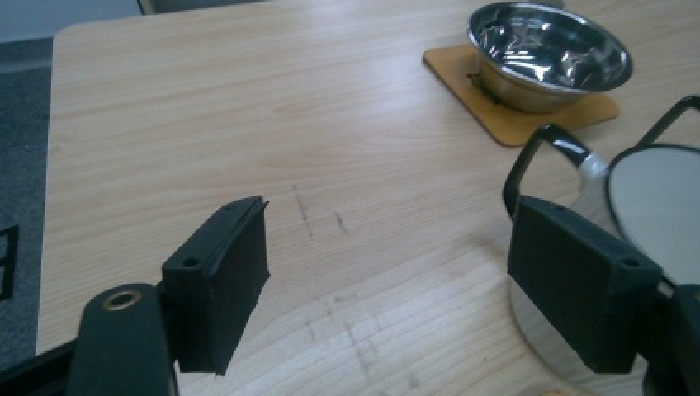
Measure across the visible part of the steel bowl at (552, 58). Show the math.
Actual span ~ 12.4 cm
Edges: (479, 54), (630, 65)
Apparent span = sqrt((630 - 479)**2 + (65 - 54)**2) = 151 px
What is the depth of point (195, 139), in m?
0.266
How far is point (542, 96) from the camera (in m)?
0.274
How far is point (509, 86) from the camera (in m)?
0.281
